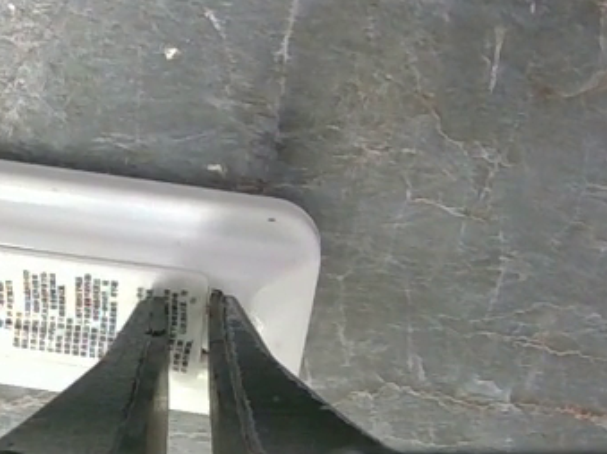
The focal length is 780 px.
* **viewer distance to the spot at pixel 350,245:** 17.4 centimeters
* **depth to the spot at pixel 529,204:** 17.4 centimeters
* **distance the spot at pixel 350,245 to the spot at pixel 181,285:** 4.0 centimeters
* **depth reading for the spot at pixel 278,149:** 16.5 centimeters
